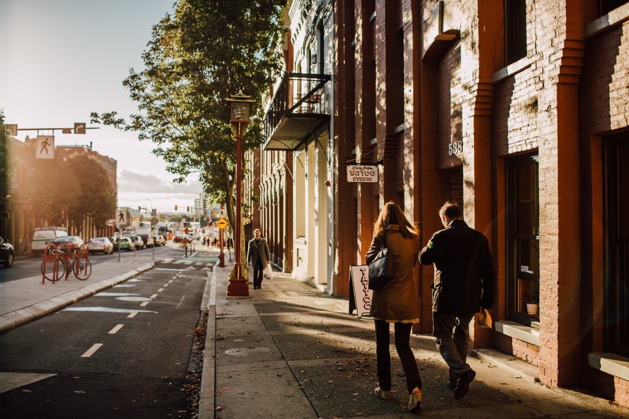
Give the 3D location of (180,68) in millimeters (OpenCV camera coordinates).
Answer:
(-5337, -5622, 22234)

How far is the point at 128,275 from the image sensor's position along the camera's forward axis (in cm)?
2231

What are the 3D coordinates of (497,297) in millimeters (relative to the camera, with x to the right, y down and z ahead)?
(2466, 1181, 7480)

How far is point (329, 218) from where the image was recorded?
16.4 m

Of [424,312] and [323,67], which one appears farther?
[323,67]

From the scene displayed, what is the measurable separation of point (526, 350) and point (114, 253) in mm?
50224

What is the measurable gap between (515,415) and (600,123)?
2.96m

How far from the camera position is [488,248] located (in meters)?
5.71

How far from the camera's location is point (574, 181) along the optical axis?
228 inches

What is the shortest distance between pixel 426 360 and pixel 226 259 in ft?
113

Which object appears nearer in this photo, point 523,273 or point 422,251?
point 422,251

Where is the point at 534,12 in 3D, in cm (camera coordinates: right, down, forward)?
(253, -227, 641)

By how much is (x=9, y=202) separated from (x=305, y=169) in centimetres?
4086

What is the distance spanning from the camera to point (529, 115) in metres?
6.66

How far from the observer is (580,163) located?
19.0 feet

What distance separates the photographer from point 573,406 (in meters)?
5.29

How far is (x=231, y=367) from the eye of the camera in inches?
284

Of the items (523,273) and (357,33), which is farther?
(357,33)

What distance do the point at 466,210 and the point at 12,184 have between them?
4917cm

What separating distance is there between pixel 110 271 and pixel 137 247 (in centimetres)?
4869

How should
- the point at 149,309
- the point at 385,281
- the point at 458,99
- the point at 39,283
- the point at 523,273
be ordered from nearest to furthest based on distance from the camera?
the point at 385,281, the point at 523,273, the point at 458,99, the point at 149,309, the point at 39,283

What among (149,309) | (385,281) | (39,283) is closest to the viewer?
(385,281)

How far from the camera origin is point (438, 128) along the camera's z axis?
31.1ft
